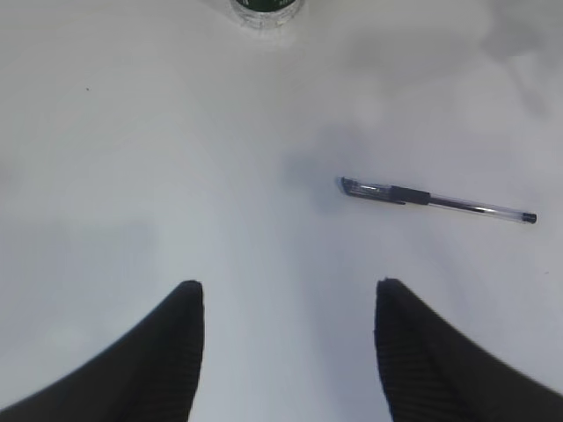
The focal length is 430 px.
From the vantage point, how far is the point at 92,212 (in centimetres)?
32.5

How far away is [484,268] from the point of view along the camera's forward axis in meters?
0.325

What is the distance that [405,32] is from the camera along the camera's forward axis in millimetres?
369

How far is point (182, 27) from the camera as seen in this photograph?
36.3 cm

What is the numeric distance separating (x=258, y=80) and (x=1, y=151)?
8.07 inches

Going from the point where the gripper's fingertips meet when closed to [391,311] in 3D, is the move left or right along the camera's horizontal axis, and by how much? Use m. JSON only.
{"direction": "right", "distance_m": 0.024}

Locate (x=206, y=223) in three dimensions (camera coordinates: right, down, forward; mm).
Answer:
(-57, 20, 325)

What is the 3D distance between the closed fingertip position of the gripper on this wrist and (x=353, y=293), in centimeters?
20.6

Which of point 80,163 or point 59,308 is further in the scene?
point 80,163

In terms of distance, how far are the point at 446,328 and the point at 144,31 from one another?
1.145 ft

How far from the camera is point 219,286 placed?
315 mm

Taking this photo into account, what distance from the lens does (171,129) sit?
0.342 metres

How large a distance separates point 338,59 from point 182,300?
0.989 feet

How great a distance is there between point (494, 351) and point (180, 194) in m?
0.256

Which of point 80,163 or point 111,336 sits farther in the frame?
point 80,163

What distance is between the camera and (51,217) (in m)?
0.323

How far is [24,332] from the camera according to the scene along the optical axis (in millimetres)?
304

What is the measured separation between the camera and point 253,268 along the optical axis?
319mm

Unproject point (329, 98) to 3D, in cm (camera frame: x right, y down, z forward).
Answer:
(3.9, -8.0, 35.3)

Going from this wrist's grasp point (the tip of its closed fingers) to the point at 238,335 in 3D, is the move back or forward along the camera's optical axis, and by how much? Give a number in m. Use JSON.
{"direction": "forward", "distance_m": 0.187}

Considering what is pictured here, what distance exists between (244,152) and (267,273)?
0.096m

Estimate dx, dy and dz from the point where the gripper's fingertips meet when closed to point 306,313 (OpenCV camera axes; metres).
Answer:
(0.016, 0.053, 0.192)

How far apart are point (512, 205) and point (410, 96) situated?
11.6 cm

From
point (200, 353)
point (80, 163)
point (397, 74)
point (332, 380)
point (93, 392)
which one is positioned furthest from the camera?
point (397, 74)

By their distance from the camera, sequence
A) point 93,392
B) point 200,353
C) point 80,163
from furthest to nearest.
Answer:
point 80,163 > point 200,353 > point 93,392

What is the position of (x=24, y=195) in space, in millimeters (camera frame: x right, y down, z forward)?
(-192, -1, 326)

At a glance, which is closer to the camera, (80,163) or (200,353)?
(200,353)
